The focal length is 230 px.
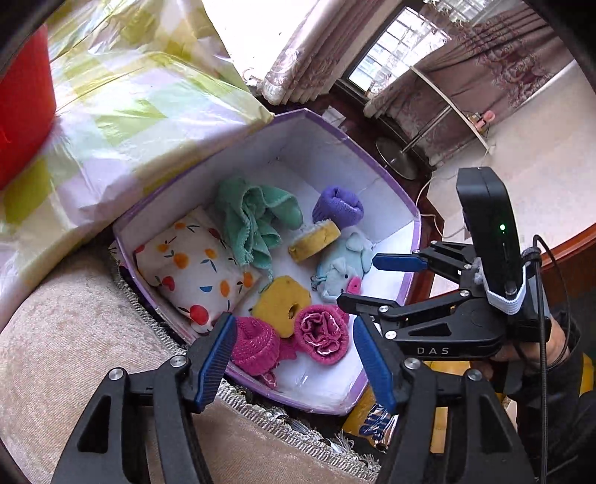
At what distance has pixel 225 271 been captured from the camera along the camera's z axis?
0.768 feet

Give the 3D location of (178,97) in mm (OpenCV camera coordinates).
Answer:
(-114, -157, 165)

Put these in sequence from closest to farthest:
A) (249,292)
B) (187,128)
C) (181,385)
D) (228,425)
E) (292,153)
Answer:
(181,385), (228,425), (187,128), (249,292), (292,153)

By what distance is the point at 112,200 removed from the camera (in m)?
0.12

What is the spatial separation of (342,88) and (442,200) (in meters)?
1.25

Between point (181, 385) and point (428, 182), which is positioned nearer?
point (181, 385)

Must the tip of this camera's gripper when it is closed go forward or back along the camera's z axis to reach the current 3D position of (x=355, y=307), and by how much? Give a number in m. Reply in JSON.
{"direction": "forward", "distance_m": 0.043}

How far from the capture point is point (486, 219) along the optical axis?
7.8 centimetres

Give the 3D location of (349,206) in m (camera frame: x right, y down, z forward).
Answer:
(0.076, -0.070, 0.308)

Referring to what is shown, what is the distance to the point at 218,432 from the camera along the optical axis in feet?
0.26

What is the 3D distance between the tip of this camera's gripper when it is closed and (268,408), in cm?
7.6

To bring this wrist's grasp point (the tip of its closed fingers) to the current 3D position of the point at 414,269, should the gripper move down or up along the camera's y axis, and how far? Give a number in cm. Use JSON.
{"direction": "up", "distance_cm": 2.2}

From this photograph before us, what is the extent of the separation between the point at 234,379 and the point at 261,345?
0.07 m

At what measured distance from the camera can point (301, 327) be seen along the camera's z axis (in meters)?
0.23

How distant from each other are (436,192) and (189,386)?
1.82 meters

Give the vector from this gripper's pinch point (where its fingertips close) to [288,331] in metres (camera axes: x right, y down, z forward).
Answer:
(-0.007, 0.051, 0.121)

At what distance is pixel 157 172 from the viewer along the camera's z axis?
0.453ft

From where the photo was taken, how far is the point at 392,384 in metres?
0.07

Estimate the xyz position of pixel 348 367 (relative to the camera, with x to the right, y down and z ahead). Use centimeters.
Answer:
(5.4, 11.1, 20.6)

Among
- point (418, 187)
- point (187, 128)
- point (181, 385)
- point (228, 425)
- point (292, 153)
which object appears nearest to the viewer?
point (181, 385)

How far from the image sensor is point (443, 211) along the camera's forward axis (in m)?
1.42

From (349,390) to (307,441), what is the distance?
7.6cm

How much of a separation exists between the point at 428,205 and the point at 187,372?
179.0 centimetres

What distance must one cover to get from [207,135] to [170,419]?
0.625ft

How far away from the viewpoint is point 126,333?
9.3cm

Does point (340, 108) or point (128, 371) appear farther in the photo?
point (340, 108)

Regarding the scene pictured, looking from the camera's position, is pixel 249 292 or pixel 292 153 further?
pixel 292 153
